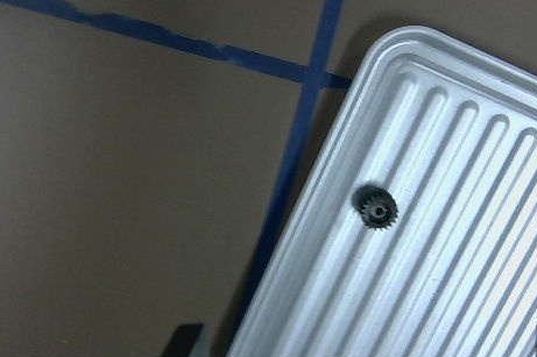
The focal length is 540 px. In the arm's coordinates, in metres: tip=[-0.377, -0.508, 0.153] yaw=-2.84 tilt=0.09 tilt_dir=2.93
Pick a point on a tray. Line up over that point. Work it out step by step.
Tray: pixel (477, 255)
Going straight down, the gripper lands at: (328, 197)
Error right in the picture ≈ 0.090 m
Error up in the picture ≈ -0.042 m
Picture right, in the arm's axes = (cos(yaw), sin(yaw)) = (cos(-2.84), sin(-2.84)) = (-0.955, -0.297)
Picture up, in the arm's axes = (-sin(yaw), cos(yaw)) = (0.297, -0.955)
Move = error right · picture right + error up · picture up = 0.090 · (-0.955, -0.297) + (-0.042) · (0.297, -0.955) = (-0.098, 0.013) m
Goal = tip + move = (-0.377, -0.508) + (-0.098, 0.013) = (-0.475, -0.495) m
Distance to move = √((-0.098)² + 0.013²) = 0.099 m
Already lined up (within 0.02 m)? 0.099 ≥ 0.02, so no
